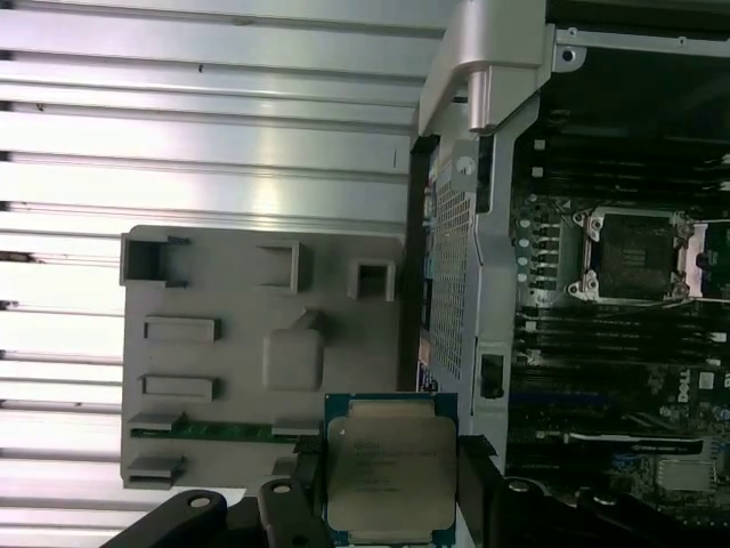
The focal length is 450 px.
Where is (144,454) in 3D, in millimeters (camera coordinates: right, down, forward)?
(-175, 139, 355)

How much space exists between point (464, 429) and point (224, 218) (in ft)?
0.823

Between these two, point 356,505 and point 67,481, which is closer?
point 356,505

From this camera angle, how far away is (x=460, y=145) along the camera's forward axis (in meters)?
0.212

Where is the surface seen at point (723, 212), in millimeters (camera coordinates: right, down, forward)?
(288, -53, 357)

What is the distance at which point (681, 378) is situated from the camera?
359mm

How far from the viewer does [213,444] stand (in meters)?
0.358

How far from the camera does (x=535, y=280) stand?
0.353 meters

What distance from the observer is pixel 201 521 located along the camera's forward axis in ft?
0.304

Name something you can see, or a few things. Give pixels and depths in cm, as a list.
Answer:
- open black cpu socket (635, 254): 35.3 cm
- chip (390, 468): 14.4 cm

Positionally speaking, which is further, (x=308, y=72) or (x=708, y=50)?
(x=308, y=72)

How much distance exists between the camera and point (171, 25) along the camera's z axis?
0.356m

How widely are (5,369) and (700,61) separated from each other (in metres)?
0.503

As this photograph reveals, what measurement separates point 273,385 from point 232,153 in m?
0.215

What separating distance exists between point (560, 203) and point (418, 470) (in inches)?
10.88

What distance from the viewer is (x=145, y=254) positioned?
33.6 centimetres

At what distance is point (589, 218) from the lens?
0.351 m
